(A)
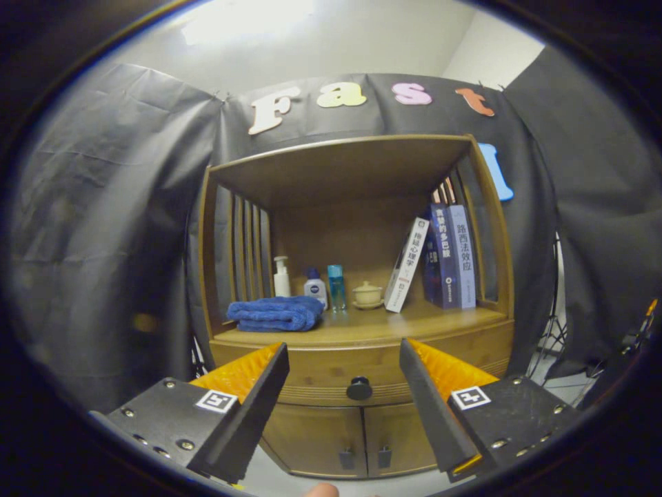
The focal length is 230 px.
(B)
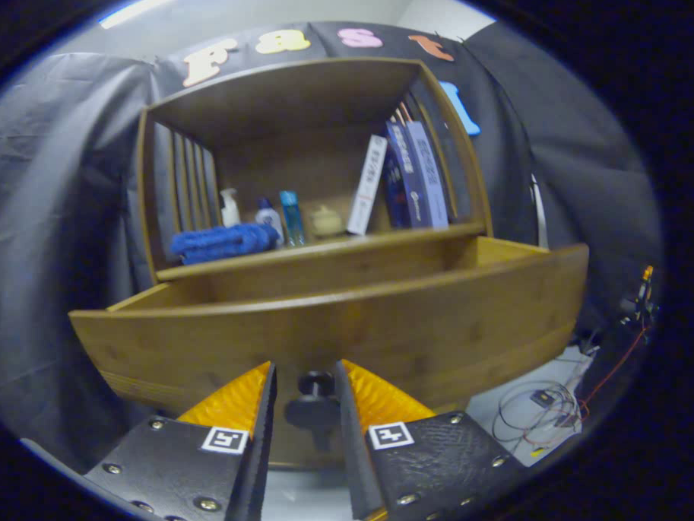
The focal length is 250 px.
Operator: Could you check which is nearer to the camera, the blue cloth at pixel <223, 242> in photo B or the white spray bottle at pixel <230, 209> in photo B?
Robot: the blue cloth
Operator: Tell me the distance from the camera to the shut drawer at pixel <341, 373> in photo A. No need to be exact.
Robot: 30 centimeters
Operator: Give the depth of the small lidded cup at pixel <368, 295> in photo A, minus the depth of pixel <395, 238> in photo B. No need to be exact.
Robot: 22 centimeters
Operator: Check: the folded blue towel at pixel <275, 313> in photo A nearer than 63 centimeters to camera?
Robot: yes
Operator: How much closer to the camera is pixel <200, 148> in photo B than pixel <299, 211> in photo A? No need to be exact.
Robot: 21 centimeters
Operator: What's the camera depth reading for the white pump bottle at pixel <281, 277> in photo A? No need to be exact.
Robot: 63 centimeters
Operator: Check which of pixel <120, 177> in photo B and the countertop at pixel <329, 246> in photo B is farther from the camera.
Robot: pixel <120, 177> in photo B
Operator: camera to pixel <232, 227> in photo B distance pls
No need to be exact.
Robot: 38 centimeters
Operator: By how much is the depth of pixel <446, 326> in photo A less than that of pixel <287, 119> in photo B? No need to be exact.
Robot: 22 centimeters
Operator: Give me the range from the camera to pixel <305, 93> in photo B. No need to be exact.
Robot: 43 centimeters
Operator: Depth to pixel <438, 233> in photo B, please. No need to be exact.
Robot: 35 centimeters
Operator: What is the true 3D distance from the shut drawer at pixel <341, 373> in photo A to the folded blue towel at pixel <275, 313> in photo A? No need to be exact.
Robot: 17 centimeters
